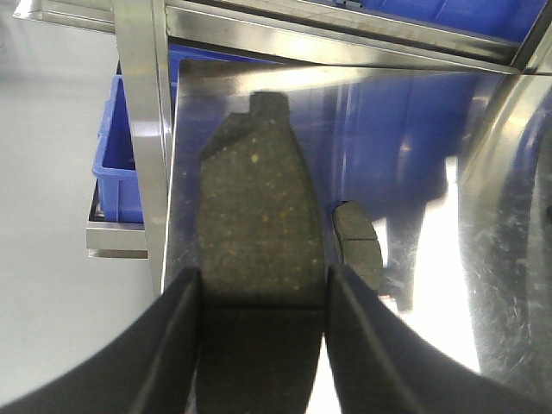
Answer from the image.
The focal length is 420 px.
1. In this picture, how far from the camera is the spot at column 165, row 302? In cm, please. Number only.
9.7
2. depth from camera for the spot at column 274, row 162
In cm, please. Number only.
11.2
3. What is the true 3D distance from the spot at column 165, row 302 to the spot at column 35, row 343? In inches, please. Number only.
46.5
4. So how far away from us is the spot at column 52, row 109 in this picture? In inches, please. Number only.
69.1
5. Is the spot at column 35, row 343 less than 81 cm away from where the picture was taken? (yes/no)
No.
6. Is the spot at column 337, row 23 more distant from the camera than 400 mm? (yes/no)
Yes.
